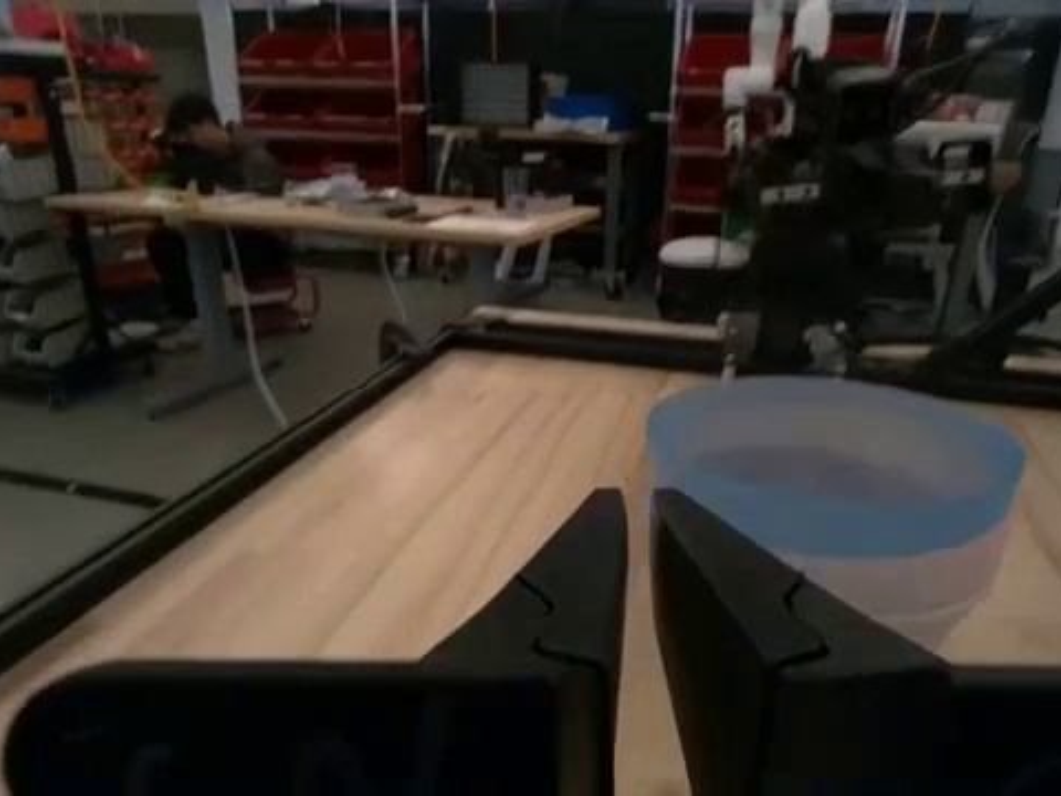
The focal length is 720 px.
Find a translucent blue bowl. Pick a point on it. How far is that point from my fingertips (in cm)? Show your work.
Where the fingertips would meet: at (651, 530), depth ≈ 11.0 cm
Translucent blue bowl: at (841, 469), depth ≈ 40.9 cm
Ahead = object depth − fingertip depth = 40.9 − 11.0 = 29.9 cm
Right of the fingertips ≈ 13.7 cm
Down from the fingertips ≈ 1.8 cm
Straight-line distance = √(ahead² + right² + down²) = √(29.9² + 13.7² + 1.8²) = 32.9 cm
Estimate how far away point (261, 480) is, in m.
0.49
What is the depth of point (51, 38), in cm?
258.9
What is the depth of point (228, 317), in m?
2.80
